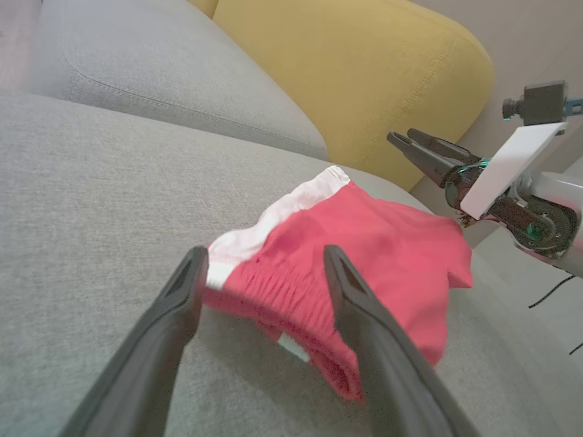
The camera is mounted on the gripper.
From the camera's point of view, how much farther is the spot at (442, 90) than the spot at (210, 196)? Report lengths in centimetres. about 44.8 cm
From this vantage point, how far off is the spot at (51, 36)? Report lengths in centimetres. about 44.1 cm
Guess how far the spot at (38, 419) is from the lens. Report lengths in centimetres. about 8.3 cm
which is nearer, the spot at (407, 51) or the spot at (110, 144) the spot at (110, 144)
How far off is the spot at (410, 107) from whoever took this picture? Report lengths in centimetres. about 67.8 cm
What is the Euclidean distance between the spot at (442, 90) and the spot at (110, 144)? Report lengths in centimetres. about 68.4 cm
